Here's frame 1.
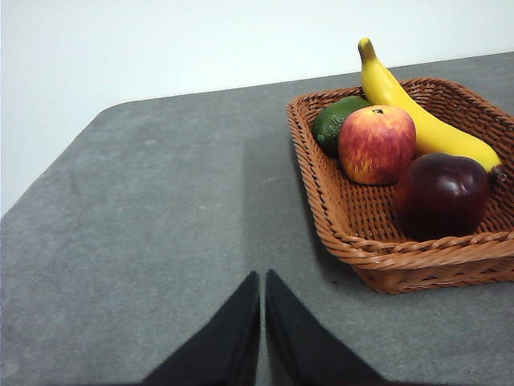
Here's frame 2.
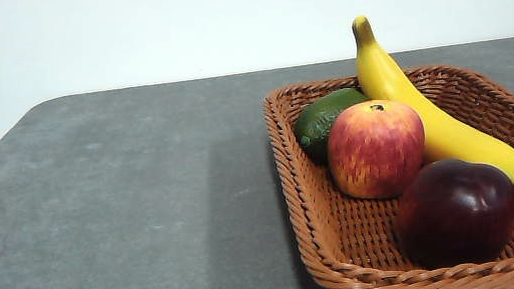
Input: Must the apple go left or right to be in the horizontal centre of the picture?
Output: Left
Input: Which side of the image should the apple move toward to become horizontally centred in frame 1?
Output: Left
